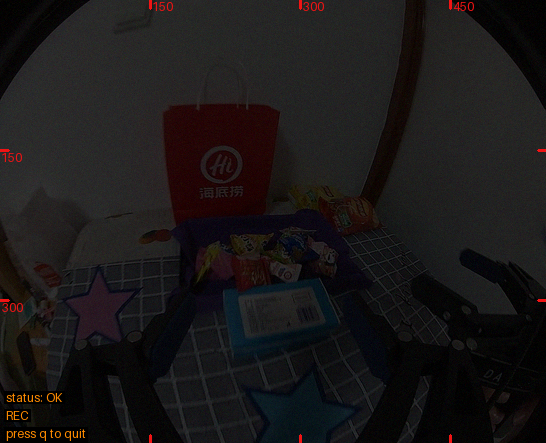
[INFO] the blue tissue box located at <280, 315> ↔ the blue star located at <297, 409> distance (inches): 5.6
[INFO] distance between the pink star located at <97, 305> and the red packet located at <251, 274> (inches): 11.7
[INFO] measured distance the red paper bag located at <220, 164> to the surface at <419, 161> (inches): 24.9
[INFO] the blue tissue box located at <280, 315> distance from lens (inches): 10.7
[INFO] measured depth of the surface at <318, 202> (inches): 21.9
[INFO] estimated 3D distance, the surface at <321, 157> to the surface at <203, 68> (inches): 17.2
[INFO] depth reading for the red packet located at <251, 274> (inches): 12.0
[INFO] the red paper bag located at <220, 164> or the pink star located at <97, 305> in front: pink star
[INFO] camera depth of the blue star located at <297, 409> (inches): 8.3
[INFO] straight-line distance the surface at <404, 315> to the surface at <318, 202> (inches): 14.2
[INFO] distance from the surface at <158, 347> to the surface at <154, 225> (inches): 18.7
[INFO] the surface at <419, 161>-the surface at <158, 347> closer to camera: surface at <158, 347>
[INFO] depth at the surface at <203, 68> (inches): 13.0
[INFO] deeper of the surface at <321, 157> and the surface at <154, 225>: surface at <321, 157>
